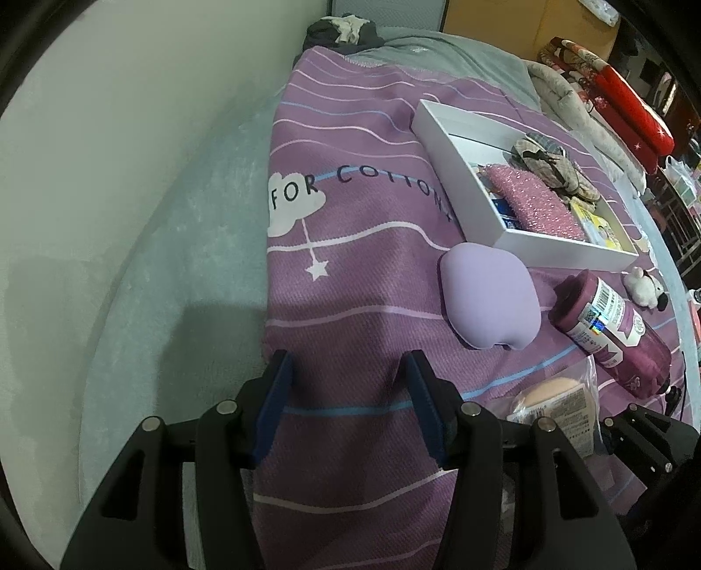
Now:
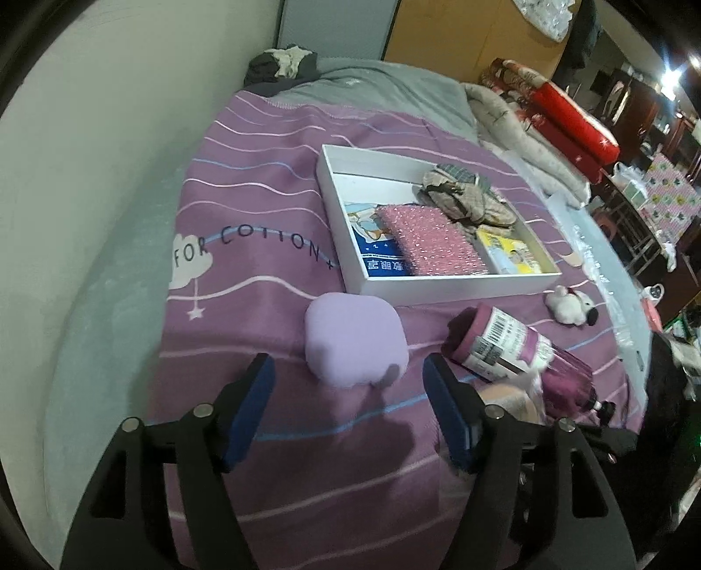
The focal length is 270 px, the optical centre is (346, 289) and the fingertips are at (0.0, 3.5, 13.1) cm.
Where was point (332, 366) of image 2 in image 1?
[478, 322]
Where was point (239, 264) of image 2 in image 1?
[365, 206]
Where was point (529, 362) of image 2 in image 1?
[628, 334]
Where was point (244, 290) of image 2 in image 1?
[378, 236]
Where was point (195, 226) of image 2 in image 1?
[296, 166]
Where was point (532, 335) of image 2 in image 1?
[629, 308]
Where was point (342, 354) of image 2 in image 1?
[487, 310]
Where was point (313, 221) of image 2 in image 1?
[429, 171]
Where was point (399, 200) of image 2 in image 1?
[495, 164]
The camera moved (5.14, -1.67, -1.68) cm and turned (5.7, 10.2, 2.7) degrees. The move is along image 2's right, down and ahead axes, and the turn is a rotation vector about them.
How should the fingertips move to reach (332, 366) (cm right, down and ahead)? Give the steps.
Same point in image 1: (478, 322)
Lens distortion: too large to triangulate
Depth by eye: about 14.0 cm
Right of the camera = (x - centre x) * depth / focal length = (332 - 346) * 14.0 / 270 = -0.7 cm
Down from the camera = (y - centre y) * depth / focal length = (366 - 289) * 14.0 / 270 = 4.0 cm
Offset = (right, down, depth) - fingertips = (-0.7, 4.0, 14.0) - (0.0, 3.5, 13.1) = (-0.7, 0.5, 0.9) cm
Between the fingers? maybe
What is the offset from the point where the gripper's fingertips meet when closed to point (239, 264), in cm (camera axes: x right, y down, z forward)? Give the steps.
Same point in image 1: (365, 206)
Lens distortion: too large to triangulate
Depth by eye: about 15.7 cm
Right of the camera: about -6.6 cm
Down from the camera: about -1.6 cm
Offset = (right, down, depth) - fingertips = (-6.6, -1.6, 15.7) - (0.0, 3.5, 13.1) = (-6.6, -5.1, 2.6) cm
Between the fingers? no
